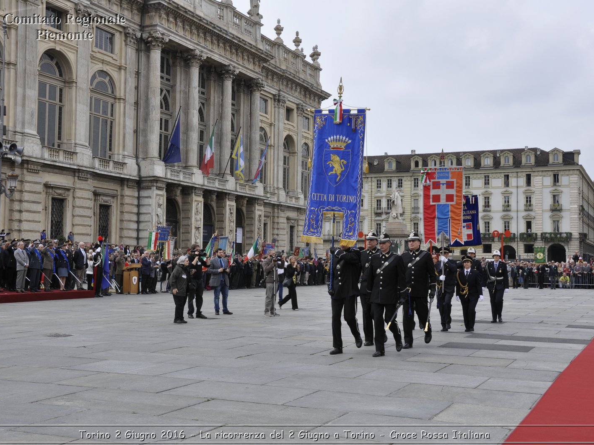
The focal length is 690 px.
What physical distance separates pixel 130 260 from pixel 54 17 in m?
13.7

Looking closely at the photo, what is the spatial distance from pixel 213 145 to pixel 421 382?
37.5 metres

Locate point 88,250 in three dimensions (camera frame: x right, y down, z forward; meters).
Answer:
(-8.54, 1.15, 27.90)

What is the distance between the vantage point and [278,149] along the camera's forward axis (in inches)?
2256

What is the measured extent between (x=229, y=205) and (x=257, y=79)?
10.8m

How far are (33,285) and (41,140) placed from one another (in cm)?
1288

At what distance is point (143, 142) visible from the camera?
41.4 m

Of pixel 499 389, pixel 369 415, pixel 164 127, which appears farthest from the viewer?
pixel 164 127

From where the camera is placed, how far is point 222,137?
4916 cm

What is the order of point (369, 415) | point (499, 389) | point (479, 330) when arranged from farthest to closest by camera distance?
1. point (479, 330)
2. point (499, 389)
3. point (369, 415)

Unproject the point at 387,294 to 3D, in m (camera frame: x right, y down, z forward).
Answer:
(1.50, 1.20, 11.44)

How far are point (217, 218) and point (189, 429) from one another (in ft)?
139

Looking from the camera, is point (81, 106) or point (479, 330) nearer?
point (479, 330)

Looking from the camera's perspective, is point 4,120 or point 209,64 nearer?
point 4,120

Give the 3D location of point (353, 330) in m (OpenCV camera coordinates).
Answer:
(0.98, 1.88, 12.00)

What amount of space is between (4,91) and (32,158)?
3.34 m

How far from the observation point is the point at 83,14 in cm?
3649

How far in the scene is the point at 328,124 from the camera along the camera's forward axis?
751 inches

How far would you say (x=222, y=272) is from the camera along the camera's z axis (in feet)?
63.9

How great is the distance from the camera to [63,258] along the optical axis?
26083mm

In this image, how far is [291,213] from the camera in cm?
6003

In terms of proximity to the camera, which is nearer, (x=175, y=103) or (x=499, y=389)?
(x=499, y=389)

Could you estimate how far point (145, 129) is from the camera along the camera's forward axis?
4138 cm
